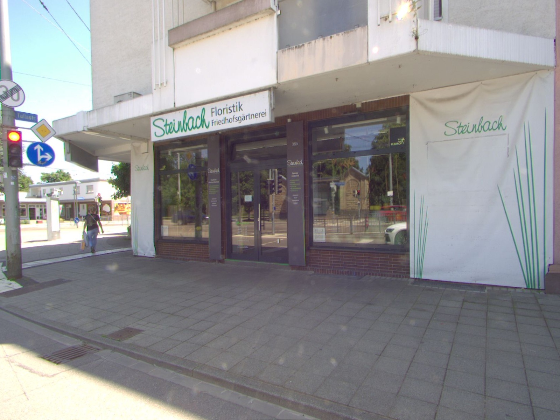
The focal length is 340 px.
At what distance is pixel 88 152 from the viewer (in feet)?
38.5

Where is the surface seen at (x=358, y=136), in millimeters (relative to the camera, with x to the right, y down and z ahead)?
(1899, -1701, 8272)

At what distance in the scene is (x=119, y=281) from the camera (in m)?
7.26

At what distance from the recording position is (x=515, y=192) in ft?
17.9

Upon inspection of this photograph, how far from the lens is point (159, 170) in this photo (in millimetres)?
9868

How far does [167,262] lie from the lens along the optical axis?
8.94 meters

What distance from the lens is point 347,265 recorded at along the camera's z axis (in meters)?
6.92

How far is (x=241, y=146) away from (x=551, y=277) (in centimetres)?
753

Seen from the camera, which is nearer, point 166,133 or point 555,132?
point 555,132

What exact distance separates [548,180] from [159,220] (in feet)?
29.5

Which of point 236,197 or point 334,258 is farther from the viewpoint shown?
point 236,197

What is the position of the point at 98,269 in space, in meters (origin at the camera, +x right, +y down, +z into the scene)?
(-4.51, 1.42, 8.58)

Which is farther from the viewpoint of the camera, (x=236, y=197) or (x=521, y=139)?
(x=236, y=197)

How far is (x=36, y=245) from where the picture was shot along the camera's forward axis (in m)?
15.8

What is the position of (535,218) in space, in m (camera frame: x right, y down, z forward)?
(3.97, 0.12, 5.30)

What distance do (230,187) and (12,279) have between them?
5.35 meters

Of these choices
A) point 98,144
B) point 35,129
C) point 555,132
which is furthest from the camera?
point 98,144

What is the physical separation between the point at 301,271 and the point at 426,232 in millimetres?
2659

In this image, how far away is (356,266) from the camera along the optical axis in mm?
6837

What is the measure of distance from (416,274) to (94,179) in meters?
62.5

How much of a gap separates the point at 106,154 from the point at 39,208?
216ft

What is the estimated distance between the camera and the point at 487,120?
561 centimetres

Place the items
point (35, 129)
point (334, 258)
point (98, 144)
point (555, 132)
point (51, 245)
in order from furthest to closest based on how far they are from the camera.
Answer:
point (51, 245), point (98, 144), point (35, 129), point (334, 258), point (555, 132)
